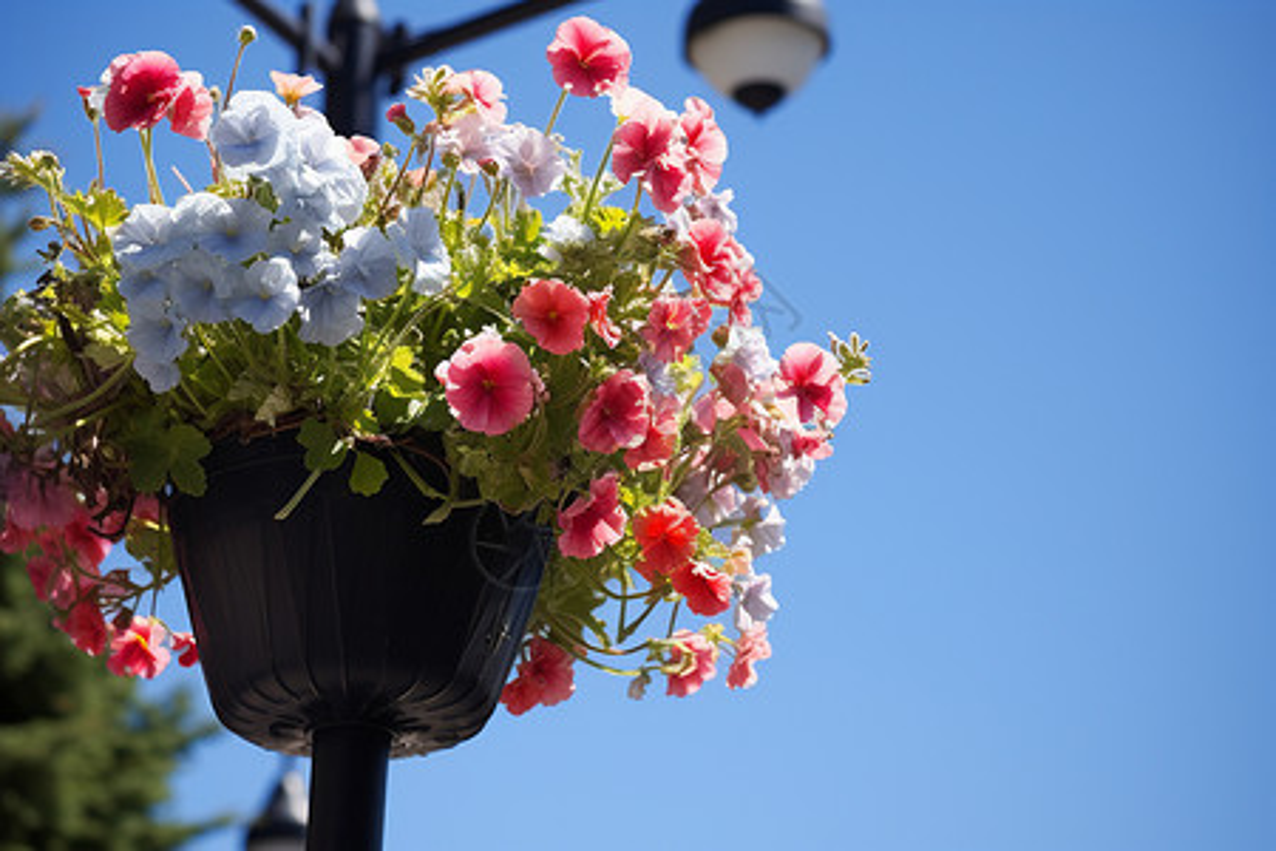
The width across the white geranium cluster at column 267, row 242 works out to 23 cm.
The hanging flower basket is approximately 27 cm in width.
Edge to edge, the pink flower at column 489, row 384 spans 7 cm.
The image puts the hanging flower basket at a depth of 191 cm.
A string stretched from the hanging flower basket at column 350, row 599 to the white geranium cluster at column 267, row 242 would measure 27 cm.
